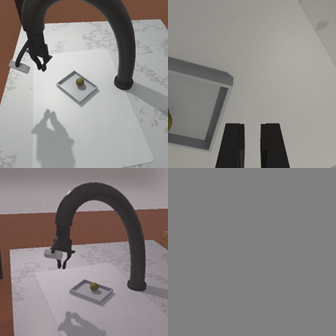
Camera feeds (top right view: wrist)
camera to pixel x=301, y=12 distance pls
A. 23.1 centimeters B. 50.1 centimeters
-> A.
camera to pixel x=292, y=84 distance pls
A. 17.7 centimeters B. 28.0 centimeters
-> B.
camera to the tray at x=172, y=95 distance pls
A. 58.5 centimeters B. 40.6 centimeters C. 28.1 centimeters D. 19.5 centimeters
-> C.
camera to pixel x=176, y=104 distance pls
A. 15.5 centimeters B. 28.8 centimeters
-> B.
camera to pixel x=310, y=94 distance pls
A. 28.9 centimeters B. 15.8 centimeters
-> A.
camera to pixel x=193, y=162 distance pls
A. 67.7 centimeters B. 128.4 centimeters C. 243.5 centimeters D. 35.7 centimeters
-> D.
